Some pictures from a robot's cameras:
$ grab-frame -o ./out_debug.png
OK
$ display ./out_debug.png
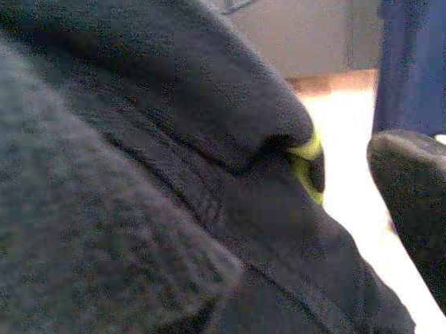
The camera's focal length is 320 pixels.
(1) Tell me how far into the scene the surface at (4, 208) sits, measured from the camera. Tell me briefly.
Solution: 6.3 cm from the camera.
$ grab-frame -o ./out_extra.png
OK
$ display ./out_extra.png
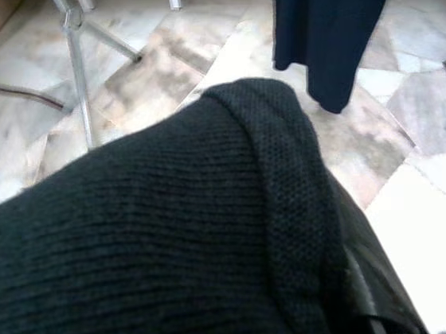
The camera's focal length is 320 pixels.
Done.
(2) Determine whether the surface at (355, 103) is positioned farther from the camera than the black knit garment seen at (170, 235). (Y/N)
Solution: Y
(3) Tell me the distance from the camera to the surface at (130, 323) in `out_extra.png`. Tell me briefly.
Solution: Roughly 6.6 cm from the viewpoint.
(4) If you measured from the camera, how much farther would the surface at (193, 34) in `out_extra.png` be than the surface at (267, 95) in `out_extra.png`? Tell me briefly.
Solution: The surface at (193, 34) in `out_extra.png` is farther by 108.3 cm.
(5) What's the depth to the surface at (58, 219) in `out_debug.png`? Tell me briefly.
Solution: Somewhere near 6.5 cm.
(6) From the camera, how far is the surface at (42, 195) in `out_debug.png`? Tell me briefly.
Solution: 6.5 cm, roughly.
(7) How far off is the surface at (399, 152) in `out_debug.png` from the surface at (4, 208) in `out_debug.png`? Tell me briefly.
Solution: That's roughly 8.8 cm.
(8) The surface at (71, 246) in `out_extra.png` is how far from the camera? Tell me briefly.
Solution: Maybe 6.9 cm.
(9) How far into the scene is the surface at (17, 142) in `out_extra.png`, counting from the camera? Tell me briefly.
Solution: The surface at (17, 142) in `out_extra.png` sits about 97.2 cm away.
